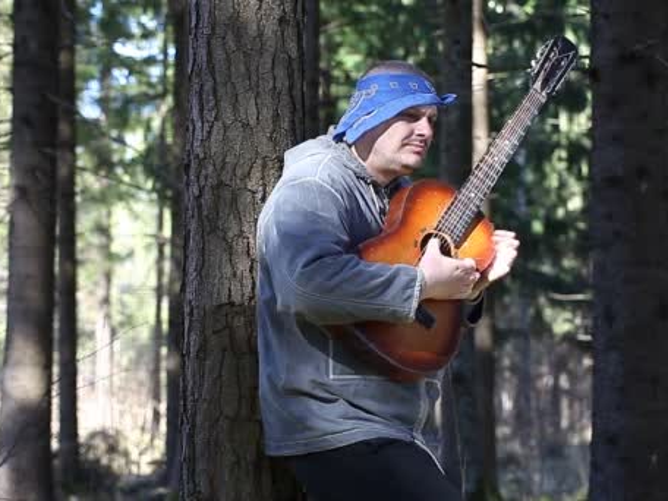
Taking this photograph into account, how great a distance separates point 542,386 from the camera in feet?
150

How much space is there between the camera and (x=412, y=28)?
65.6ft

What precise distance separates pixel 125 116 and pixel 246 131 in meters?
18.1

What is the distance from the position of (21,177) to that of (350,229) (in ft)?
28.4

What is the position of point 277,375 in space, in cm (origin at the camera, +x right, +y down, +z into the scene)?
(-16, 37, 384)

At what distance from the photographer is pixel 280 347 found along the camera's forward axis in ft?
12.6

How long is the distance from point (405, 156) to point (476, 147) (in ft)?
38.2

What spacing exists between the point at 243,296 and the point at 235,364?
0.72ft

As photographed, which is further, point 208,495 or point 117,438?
point 117,438

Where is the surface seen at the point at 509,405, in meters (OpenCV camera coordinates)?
(6.95, 6.14, 52.24)

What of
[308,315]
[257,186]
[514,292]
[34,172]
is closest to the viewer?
[308,315]

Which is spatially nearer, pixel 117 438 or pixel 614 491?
pixel 614 491

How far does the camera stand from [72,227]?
56.7 feet

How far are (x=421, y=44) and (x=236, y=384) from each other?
16990 mm

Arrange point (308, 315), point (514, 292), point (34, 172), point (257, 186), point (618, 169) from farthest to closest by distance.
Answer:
point (514, 292), point (34, 172), point (618, 169), point (257, 186), point (308, 315)

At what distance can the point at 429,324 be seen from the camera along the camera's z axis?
3.79m

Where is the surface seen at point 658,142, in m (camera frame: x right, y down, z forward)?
(1.62, -0.54, 6.57)

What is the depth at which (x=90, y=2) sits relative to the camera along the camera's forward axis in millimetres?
19306

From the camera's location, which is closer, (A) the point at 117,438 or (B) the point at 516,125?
(B) the point at 516,125

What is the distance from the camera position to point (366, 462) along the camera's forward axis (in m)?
3.67

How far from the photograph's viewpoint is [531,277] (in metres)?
23.1

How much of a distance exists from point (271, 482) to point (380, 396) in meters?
0.68

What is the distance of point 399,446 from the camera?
12.2 feet
